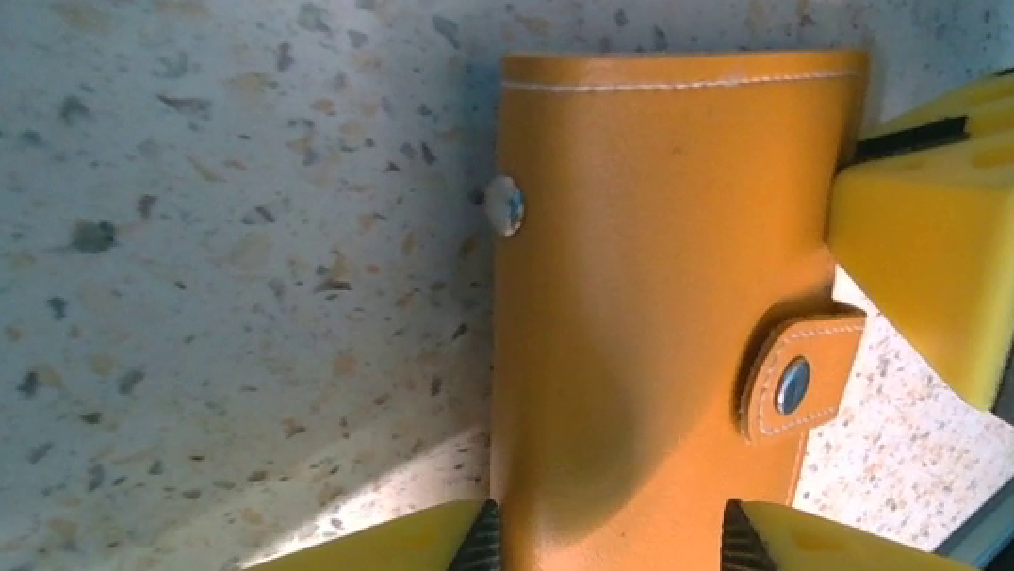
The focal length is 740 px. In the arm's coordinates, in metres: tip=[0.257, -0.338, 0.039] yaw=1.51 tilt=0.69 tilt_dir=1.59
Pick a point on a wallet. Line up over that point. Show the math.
Wallet: at (660, 230)
Spot straight below the gripper: (592, 517)
Gap right in the image ≈ 0.012 m
Gap up in the image ≈ 0.037 m
Image right, in the arm's axes = (cos(yaw), sin(yaw)) = (cos(1.51), sin(1.51)) = (0.061, 0.998)
Image up, in the arm's axes = (-sin(yaw), cos(yaw)) = (-0.998, 0.061)
Move = gap right · image right + gap up · image up = 0.012 · (0.061, 0.998) + 0.037 · (-0.998, 0.061) = (-0.036, 0.014) m
New position = tip + move = (0.257, -0.338) + (-0.036, 0.014) = (0.221, -0.324) m
Distance to move = √((-0.036)² + 0.014²) = 0.039 m
Already lined up (within 0.02 m)? 0.039 ≥ 0.02, so no
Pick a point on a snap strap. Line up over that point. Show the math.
Snap strap: at (807, 372)
Spot straight below the gripper: (592, 517)
Gap right in the image ≈ 0.045 m
Gap up in the image ≈ 0.005 m
Image right, in the arm's axes = (cos(yaw), sin(yaw)) = (cos(1.51), sin(1.51)) = (0.061, 0.998)
Image up, in the arm's axes = (-sin(yaw), cos(yaw)) = (-0.998, 0.061)
Move = gap right · image right + gap up · image up = 0.045 · (0.061, 0.998) + 0.005 · (-0.998, 0.061) = (-0.002, 0.045) m
New position = tip + move = (0.257, -0.338) + (-0.002, 0.045) = (0.255, -0.293) m
Distance to move = √((-0.002)² + 0.045²) = 0.045 m
Already lined up (within 0.02 m)? 0.045 ≥ 0.02, so no
